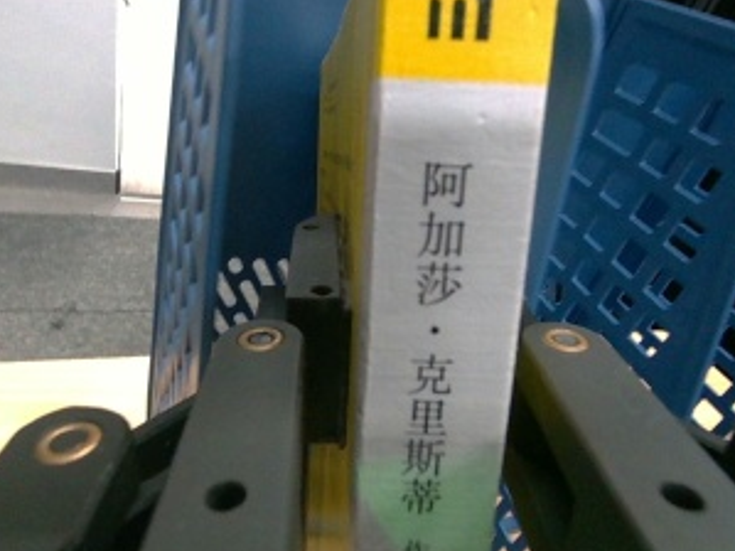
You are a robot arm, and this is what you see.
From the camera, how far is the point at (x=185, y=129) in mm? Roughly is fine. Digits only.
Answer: 151
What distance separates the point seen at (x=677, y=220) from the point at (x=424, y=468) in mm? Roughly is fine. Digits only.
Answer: 161
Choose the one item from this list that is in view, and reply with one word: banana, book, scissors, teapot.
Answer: Book
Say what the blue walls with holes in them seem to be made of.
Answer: Molded plastic
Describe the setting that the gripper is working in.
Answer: The gripper is working in front of blue perforated plastic walls, with a grey floor visible off to the left.
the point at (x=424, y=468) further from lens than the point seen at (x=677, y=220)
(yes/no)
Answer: no
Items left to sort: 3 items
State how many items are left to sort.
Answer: There are 3 items left to sort.
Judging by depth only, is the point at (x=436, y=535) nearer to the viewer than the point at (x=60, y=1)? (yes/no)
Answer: yes
